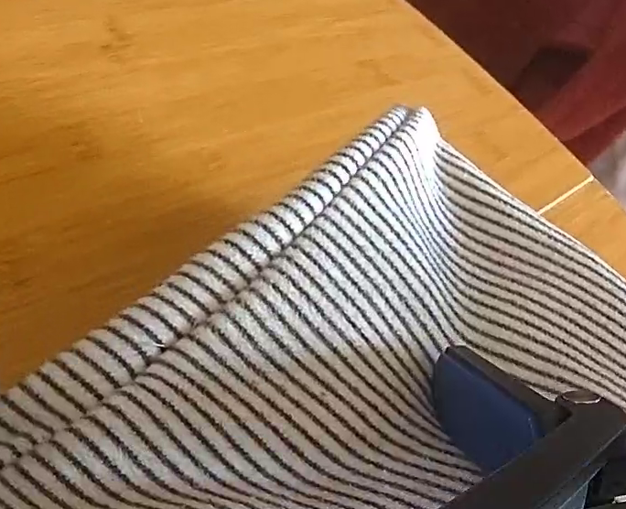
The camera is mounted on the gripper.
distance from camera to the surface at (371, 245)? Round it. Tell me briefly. The distance from the camera to the surface at (371, 245) is 16 cm.
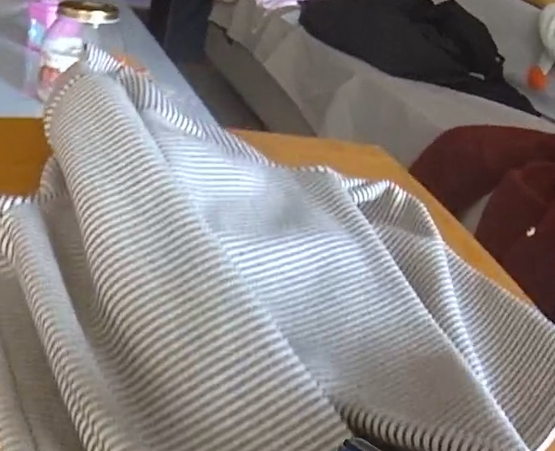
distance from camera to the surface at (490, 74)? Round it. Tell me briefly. The distance from the camera to the surface at (490, 74) is 146 cm.
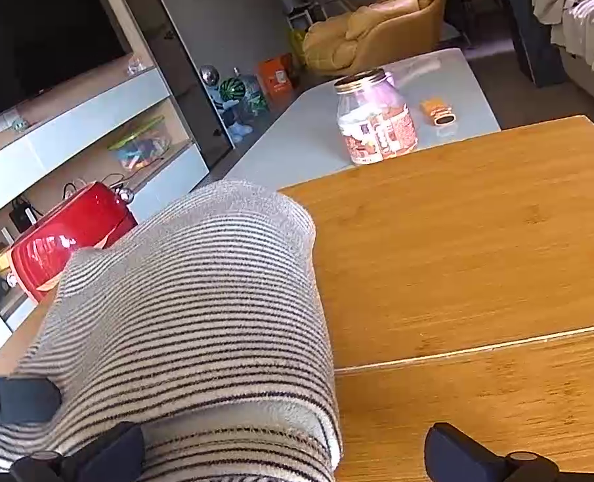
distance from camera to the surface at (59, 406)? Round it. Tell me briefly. The distance from the camera to the surface at (59, 406) is 17 cm.
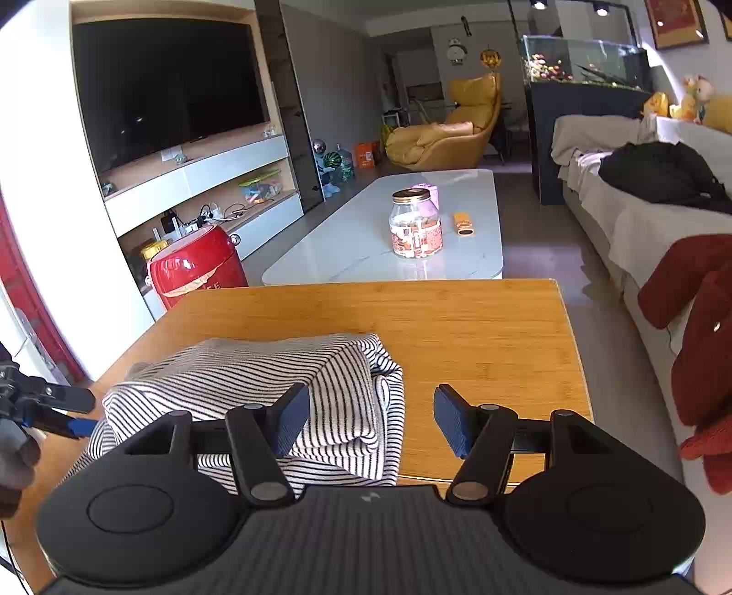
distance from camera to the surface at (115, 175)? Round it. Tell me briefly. The distance from the camera to the surface at (115, 175) is 135 cm.
